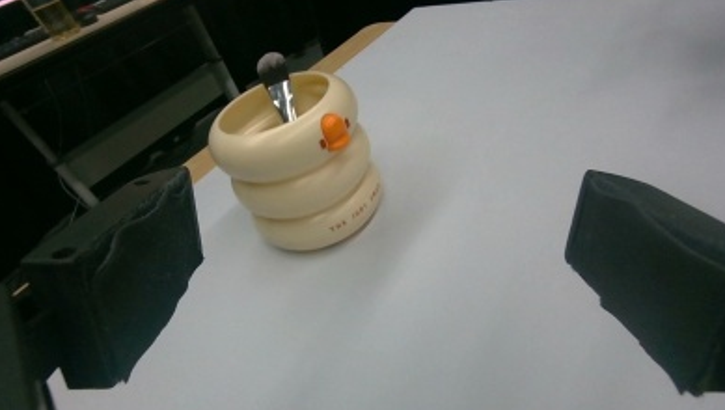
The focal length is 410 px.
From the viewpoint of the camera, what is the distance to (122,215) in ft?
0.23

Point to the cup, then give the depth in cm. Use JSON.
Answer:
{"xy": [297, 159], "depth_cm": 23.7}

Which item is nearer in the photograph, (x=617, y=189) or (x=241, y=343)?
(x=617, y=189)

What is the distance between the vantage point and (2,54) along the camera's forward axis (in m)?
1.04

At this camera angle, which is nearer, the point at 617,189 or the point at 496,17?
the point at 617,189

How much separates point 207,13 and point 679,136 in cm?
232.6

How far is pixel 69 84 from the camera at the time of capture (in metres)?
1.42

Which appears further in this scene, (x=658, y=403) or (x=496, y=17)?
(x=496, y=17)

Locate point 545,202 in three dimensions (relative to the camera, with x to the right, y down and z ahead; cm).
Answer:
(12.1, -0.2, 27.1)

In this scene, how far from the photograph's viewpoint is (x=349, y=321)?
0.792ft

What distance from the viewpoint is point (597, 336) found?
197 millimetres

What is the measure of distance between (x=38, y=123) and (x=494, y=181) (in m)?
1.61

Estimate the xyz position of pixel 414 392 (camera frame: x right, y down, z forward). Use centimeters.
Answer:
(2.6, 9.3, 20.0)

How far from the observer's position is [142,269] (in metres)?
0.07

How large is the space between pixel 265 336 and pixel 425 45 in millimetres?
426

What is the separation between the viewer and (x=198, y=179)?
45.4 cm

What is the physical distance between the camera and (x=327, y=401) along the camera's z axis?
0.682 feet

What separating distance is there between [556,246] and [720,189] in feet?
0.34
